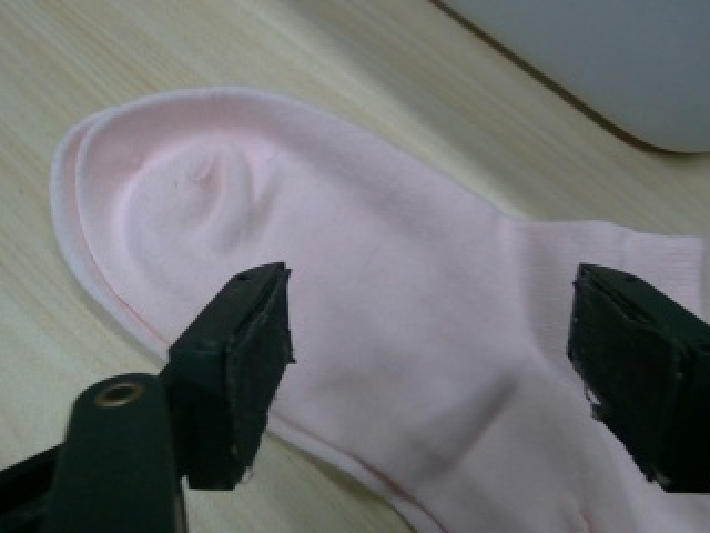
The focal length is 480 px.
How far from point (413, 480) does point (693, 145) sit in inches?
5.10

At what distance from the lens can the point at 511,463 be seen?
0.396 feet

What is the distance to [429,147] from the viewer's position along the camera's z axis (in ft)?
0.515

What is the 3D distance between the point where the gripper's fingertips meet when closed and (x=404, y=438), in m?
0.040

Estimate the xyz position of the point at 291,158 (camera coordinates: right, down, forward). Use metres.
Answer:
(-0.020, -0.034, 0.156)

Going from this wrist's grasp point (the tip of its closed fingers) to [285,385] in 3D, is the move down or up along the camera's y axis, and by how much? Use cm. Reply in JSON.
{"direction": "down", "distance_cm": 2.5}

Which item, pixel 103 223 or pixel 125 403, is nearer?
pixel 125 403

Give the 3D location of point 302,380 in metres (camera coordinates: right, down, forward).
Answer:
(-0.014, 0.031, 0.131)

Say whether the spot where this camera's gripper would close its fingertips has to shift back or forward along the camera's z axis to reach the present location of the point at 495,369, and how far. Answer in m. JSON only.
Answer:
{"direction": "forward", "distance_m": 0.018}

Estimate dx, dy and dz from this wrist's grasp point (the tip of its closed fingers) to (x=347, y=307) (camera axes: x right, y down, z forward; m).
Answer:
(-0.018, 0.005, 0.027)

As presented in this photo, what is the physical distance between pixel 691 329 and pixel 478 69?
129 mm

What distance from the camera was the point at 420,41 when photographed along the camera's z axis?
174 millimetres

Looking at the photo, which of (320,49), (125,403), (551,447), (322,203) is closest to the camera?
(125,403)

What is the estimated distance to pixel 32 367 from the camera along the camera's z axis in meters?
0.135

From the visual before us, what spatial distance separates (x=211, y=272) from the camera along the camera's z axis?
0.471 ft

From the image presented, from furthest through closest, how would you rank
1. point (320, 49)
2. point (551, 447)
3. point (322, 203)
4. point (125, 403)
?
point (320, 49) > point (322, 203) > point (551, 447) > point (125, 403)

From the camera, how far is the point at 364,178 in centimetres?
15.3

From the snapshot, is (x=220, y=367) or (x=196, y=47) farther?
(x=196, y=47)

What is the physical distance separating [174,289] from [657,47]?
5.85 inches

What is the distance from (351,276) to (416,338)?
0.026 m

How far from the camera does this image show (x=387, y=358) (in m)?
0.132

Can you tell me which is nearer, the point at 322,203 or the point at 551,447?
the point at 551,447

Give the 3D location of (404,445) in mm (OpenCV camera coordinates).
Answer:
(13, 46, 124)

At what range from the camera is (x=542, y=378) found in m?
0.128

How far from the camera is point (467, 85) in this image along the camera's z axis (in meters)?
0.166

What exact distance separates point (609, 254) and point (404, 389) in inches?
2.90

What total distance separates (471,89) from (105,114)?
12.2 cm
